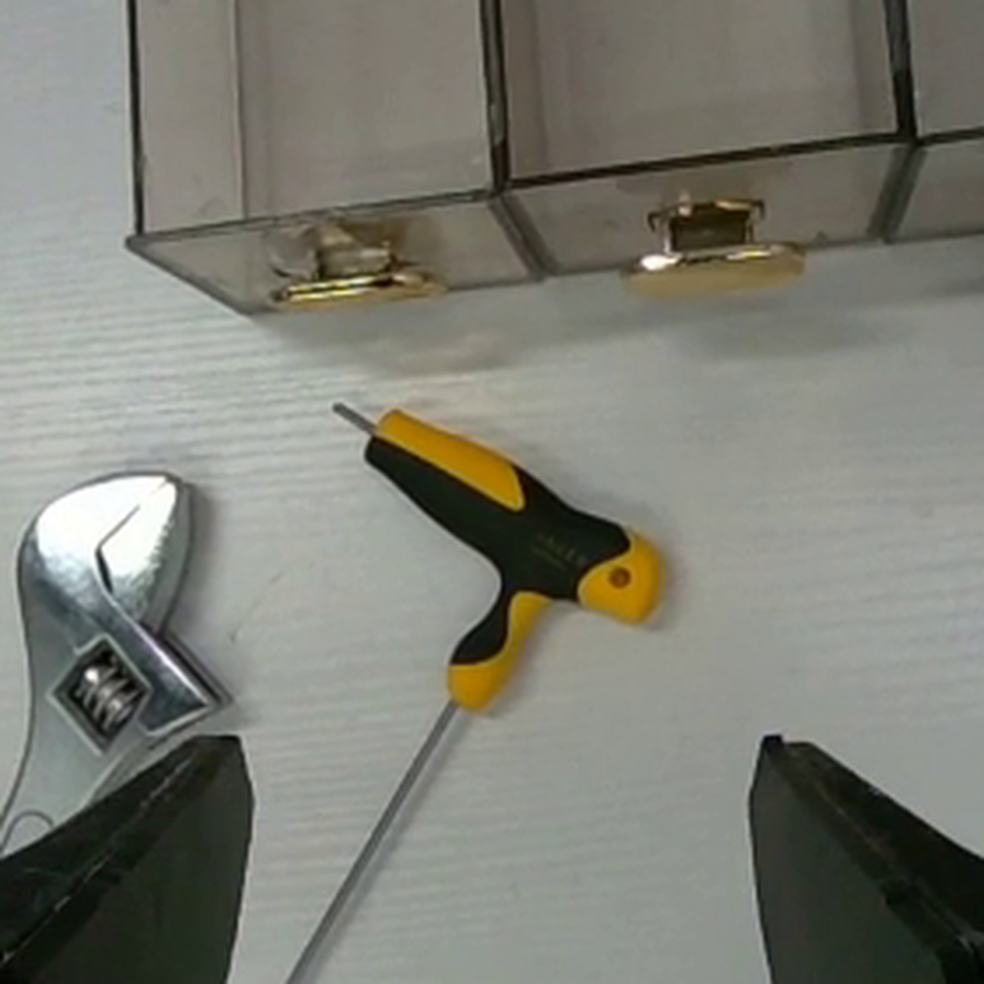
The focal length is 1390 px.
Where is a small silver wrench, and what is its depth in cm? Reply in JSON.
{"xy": [120, 688], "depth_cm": 33.6}
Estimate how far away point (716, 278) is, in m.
0.295
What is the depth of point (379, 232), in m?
0.290
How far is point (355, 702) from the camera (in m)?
0.336
